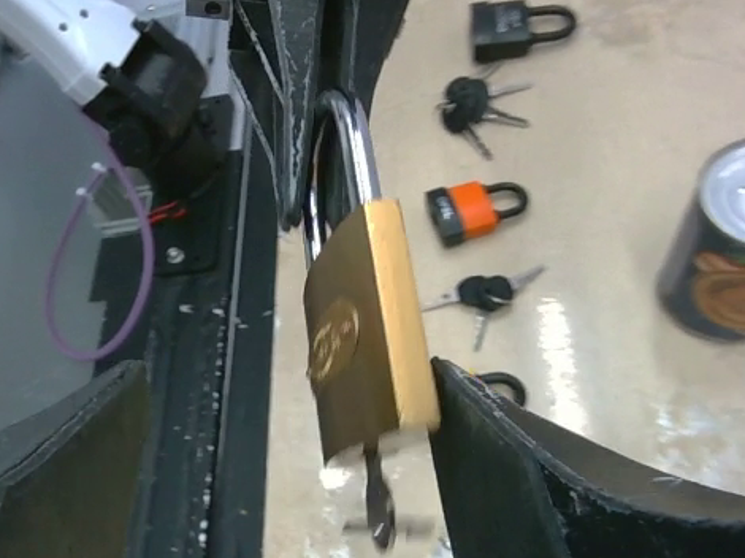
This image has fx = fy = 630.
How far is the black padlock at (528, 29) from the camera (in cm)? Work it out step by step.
Physical size ≈ 8.6 cm
Edges: (470, 33), (573, 27)
Size in pixels = sqrt((573 - 470)^2 + (33 - 27)^2) = 103 px
Distance from the camera = focal length * physical size / size in pixels = 630 * 8.6 / 103 = 52.6 cm
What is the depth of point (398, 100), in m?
0.555
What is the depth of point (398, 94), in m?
0.558
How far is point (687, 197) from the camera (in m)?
0.436
